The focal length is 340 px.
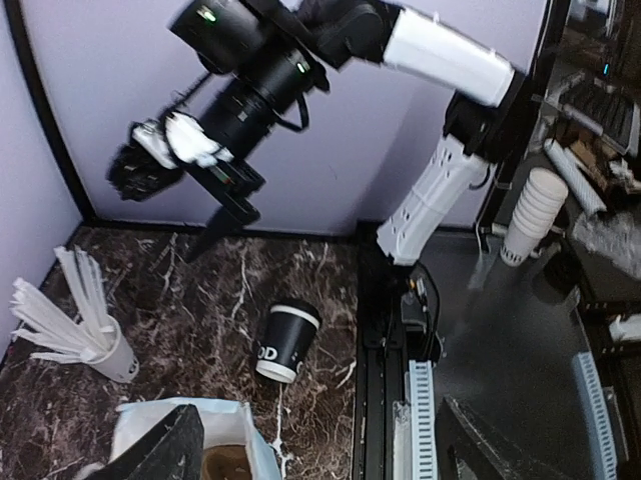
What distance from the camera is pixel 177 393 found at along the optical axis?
19.42 inches

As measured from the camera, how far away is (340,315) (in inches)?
23.88

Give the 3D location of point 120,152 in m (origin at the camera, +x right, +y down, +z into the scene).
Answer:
(-0.120, -0.056, 0.188)

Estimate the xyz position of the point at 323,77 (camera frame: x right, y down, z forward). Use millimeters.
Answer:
(9, -138, 266)

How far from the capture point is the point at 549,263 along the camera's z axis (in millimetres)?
652

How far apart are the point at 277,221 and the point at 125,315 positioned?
40.0 cm

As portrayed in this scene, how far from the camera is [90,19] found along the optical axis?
1.527 feet

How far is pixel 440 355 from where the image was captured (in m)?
0.54

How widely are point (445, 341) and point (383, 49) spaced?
491 millimetres

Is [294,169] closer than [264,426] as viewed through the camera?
No

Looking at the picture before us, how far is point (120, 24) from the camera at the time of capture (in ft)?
1.57

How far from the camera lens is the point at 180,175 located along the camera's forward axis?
0.718 ft

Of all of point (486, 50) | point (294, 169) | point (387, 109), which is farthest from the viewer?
point (294, 169)

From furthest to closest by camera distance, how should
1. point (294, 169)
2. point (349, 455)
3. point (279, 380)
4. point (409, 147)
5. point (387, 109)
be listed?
point (294, 169) → point (409, 147) → point (387, 109) → point (279, 380) → point (349, 455)

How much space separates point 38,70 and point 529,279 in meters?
1.19

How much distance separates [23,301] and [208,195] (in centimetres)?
48.4

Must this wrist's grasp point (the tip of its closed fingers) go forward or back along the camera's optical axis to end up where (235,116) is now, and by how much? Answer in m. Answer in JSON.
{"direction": "forward", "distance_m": 0.162}

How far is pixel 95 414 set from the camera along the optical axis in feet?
1.47

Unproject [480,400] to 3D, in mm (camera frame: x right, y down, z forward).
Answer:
(279, 264, 482)

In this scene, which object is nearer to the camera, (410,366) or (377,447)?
(377,447)

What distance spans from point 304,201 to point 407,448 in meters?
0.53

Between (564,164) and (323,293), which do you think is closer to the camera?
(323,293)

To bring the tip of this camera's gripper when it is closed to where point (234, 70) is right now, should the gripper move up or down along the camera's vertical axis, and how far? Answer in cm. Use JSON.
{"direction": "up", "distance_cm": 18.5}

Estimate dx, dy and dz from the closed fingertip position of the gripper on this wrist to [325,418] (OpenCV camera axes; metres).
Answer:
(0.017, 0.215, 0.383)

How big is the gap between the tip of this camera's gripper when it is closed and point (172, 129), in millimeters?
237

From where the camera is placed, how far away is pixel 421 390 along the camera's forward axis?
0.50 m

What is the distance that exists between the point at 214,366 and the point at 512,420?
1.673ft
